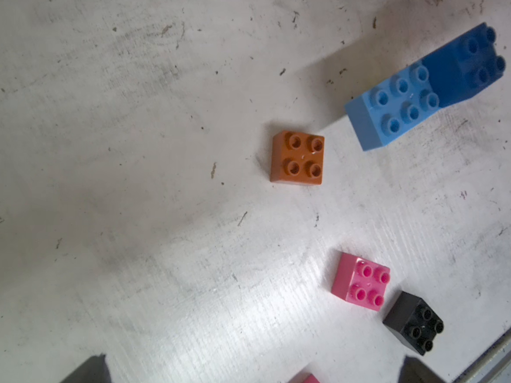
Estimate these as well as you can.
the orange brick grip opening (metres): 0.035
